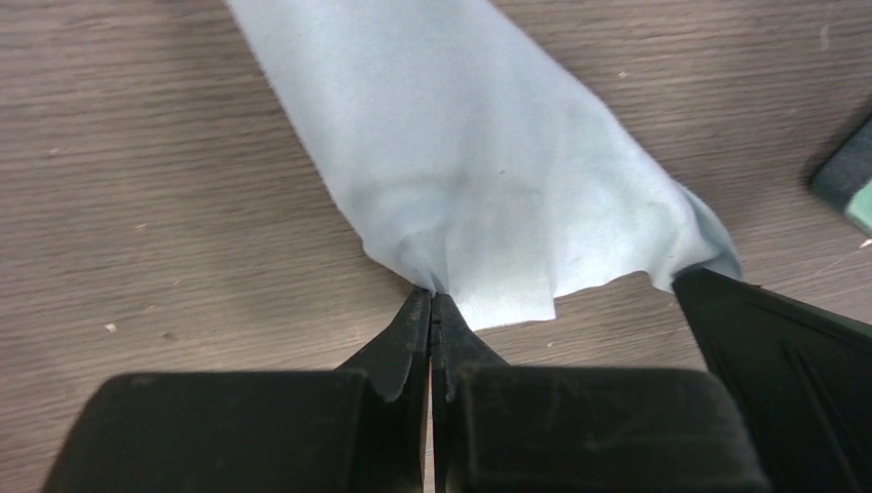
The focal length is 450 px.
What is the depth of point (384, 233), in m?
0.13
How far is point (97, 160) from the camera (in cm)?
10.0
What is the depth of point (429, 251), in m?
0.14
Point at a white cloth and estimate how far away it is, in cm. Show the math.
Position in the image: (501, 192)
Edges: (367, 254), (556, 64)
Size in pixels = √((556 − 367)² + (254 − 64)²) = 268 px
Physical size ≈ 7.3 cm
Depth = focal length × physical size ÷ size in pixels = 450 × 7.3 ÷ 268 = 12.3 cm
